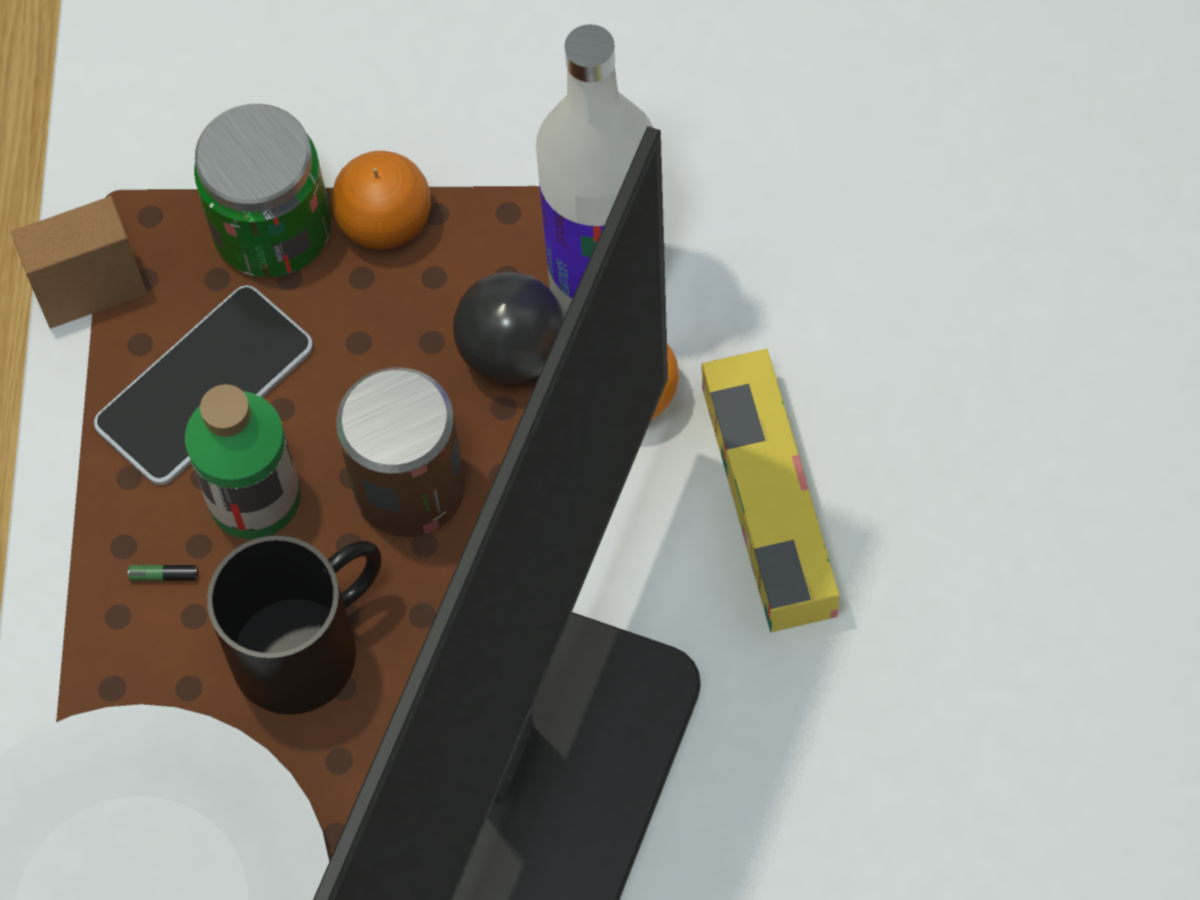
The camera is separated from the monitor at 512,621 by 1.7 m.
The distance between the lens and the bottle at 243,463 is 1.9 m.
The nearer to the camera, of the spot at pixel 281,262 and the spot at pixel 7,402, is the spot at pixel 281,262.
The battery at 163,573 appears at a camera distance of 2.0 m.
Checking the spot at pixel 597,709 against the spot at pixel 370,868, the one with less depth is the spot at pixel 370,868.
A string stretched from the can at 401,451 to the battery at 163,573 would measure 0.2 m.
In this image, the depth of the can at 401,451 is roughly 1.9 m.
